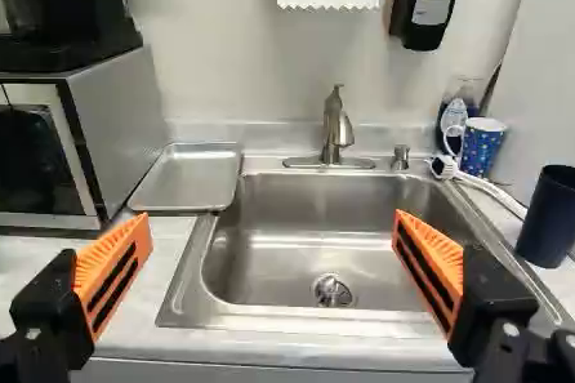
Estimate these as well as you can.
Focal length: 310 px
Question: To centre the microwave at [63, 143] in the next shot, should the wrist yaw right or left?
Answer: Left

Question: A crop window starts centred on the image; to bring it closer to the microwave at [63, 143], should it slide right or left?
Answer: Left

